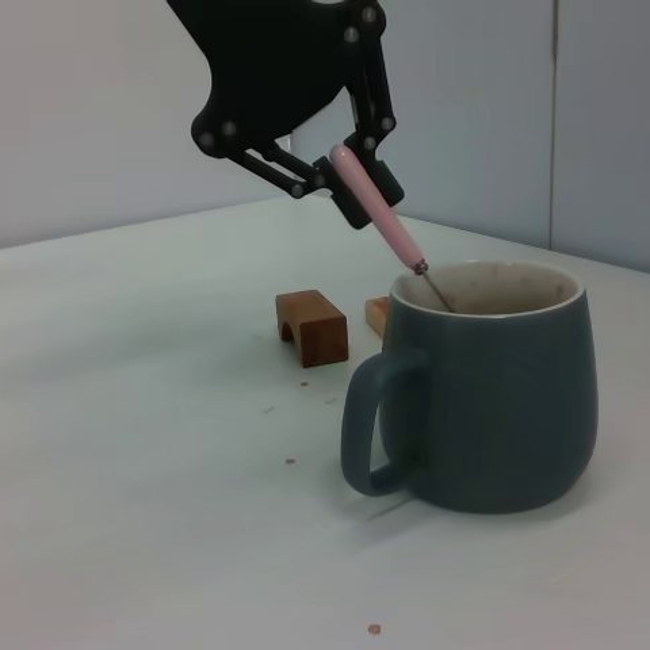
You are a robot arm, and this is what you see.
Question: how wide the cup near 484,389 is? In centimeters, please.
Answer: 10.0

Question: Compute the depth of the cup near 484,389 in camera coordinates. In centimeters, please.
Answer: 32.0

